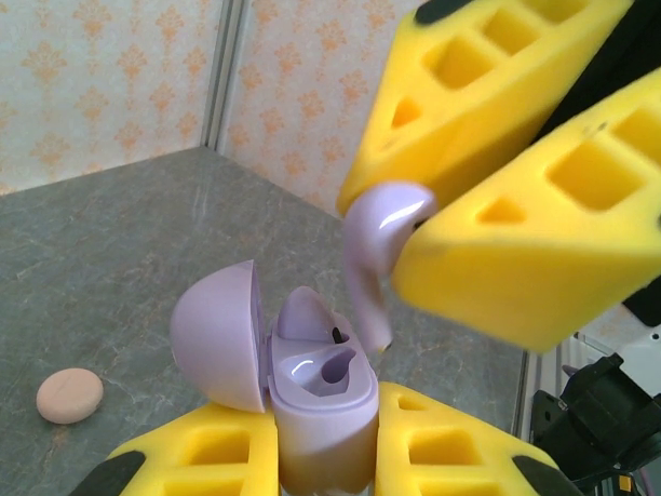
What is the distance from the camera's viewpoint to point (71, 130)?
630mm

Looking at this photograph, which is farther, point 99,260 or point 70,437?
point 99,260

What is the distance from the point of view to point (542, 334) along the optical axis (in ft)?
0.242

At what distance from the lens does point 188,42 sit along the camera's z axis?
74.9 cm

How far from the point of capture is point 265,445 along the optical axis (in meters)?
0.064

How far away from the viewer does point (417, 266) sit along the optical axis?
0.214 ft

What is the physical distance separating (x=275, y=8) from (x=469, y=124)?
808 millimetres

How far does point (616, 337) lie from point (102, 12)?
939mm

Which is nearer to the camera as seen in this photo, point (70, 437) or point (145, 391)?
point (70, 437)

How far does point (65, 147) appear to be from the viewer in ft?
2.080

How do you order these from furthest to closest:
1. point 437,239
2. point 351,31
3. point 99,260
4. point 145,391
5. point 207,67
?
point 207,67
point 351,31
point 99,260
point 145,391
point 437,239

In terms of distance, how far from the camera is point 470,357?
0.590 meters

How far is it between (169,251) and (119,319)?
0.139 m

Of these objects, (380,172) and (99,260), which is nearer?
(380,172)

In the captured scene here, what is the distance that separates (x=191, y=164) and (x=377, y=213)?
791 millimetres

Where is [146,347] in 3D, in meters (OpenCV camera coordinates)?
(-0.191, 0.103, 0.435)

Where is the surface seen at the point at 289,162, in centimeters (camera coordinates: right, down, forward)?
(-8.3, -17.4, 86.5)

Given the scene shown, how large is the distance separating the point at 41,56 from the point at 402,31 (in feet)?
2.108

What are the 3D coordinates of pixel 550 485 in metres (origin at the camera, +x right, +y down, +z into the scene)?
(0.028, 0.031, 0.055)

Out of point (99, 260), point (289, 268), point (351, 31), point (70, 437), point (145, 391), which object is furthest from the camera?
point (351, 31)

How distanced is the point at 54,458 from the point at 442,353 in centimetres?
44.7

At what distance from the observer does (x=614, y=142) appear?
64 mm

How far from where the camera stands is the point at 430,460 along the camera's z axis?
70 millimetres
